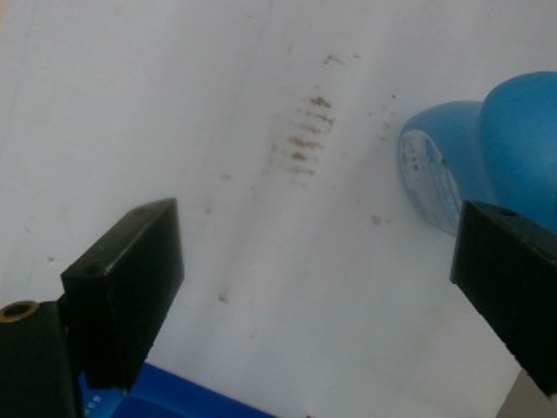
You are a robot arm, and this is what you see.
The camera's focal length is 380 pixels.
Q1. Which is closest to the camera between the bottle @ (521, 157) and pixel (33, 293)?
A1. the bottle @ (521, 157)

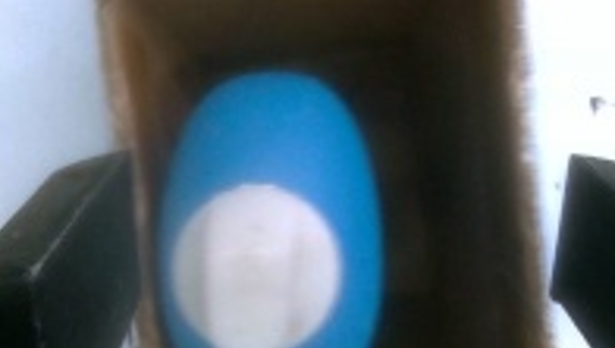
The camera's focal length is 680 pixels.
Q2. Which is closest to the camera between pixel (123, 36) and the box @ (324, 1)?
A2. pixel (123, 36)

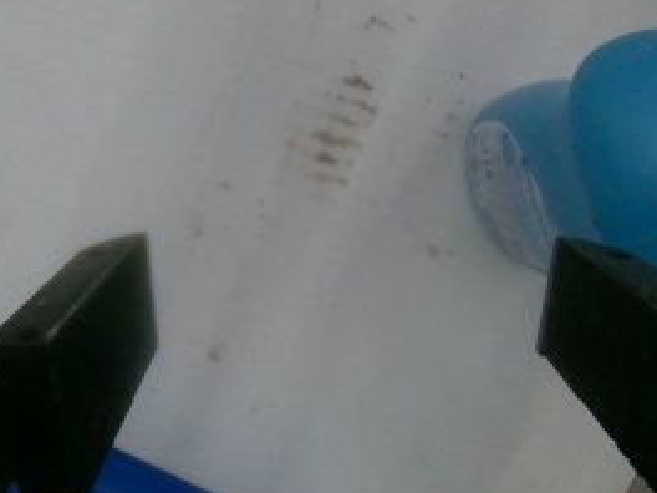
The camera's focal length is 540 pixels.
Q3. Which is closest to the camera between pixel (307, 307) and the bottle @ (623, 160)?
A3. the bottle @ (623, 160)

